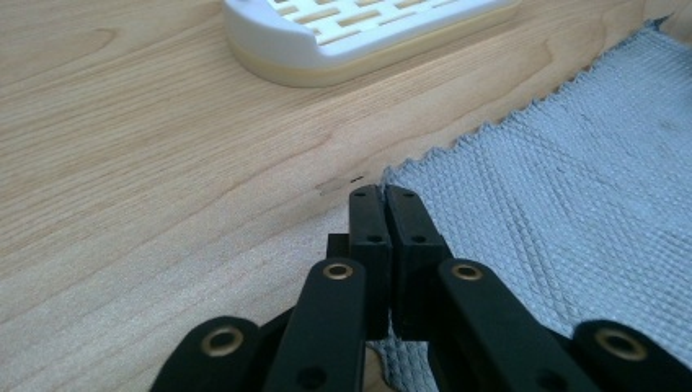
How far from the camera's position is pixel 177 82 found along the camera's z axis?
0.137 m

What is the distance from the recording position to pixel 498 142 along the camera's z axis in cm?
13.8

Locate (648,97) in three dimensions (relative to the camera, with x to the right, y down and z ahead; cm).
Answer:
(14.5, -4.7, 16.7)

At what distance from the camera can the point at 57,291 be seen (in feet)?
0.305

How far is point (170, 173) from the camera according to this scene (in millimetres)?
115

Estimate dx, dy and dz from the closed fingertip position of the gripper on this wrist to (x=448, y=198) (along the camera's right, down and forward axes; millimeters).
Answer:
(25, -6, 9)

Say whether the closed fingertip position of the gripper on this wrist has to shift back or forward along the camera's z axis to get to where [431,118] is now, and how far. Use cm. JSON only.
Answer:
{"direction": "forward", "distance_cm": 3.0}

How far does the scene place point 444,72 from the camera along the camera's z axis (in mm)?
159

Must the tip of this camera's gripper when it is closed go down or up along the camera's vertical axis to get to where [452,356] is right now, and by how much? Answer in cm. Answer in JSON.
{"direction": "down", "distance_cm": 2.3}

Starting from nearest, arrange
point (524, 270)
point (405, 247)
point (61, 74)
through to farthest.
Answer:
point (405, 247) → point (524, 270) → point (61, 74)

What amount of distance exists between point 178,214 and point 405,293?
73 millimetres

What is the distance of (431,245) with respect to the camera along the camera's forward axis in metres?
0.074

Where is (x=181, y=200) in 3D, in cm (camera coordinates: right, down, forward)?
(-5.1, 0.1, 11.1)

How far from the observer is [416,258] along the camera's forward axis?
0.075m

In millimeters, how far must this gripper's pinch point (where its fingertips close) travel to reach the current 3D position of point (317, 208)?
20

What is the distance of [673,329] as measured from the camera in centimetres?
10.7

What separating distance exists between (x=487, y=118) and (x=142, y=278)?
0.450 ft

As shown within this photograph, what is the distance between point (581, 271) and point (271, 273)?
9.8 centimetres

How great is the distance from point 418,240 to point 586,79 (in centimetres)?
15.0

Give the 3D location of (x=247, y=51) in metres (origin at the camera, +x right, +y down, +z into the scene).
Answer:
(-0.038, -0.056, 0.136)

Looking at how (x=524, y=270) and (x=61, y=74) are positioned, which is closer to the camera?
(x=524, y=270)

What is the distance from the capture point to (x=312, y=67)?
0.135m

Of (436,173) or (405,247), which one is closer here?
(405,247)

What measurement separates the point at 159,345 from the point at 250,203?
46 millimetres

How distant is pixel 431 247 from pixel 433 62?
115 mm

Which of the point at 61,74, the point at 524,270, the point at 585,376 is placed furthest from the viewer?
the point at 61,74

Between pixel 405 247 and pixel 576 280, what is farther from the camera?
pixel 576 280
